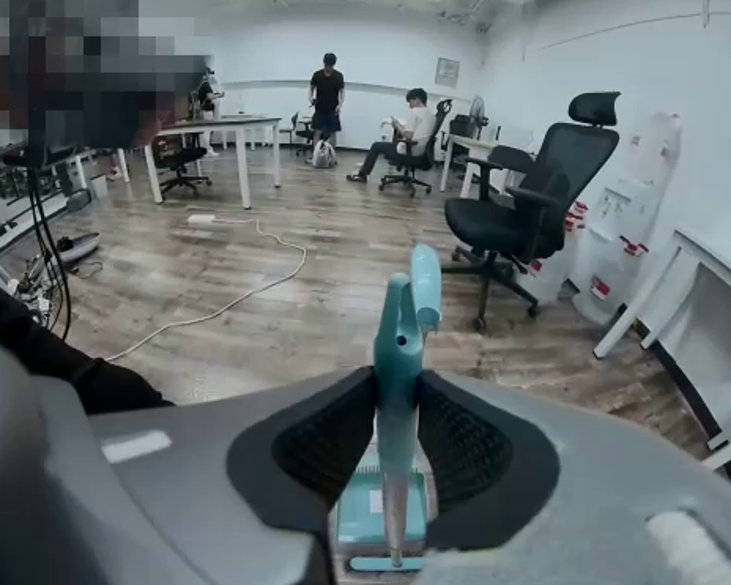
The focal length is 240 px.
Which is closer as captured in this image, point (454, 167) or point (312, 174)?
point (312, 174)

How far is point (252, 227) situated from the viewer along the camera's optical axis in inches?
66.03

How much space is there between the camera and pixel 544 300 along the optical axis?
1173 mm

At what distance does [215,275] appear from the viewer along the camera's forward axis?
1.246 meters

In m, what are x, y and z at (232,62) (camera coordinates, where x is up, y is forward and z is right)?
(4.491, 3.223, -2.944)

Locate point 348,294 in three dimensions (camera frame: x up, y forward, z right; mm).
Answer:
(-9, 1221, -85)

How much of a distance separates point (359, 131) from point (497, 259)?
4128mm

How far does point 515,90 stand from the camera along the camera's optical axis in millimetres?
2044

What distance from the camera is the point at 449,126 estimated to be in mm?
3618

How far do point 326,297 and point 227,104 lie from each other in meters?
5.543

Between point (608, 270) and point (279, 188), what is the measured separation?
2954mm

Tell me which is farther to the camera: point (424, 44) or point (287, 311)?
point (424, 44)

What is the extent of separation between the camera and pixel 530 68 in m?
1.664

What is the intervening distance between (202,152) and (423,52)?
4098 millimetres

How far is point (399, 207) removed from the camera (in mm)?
2207

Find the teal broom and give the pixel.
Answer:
(393, 331)

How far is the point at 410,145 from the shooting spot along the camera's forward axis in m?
2.192
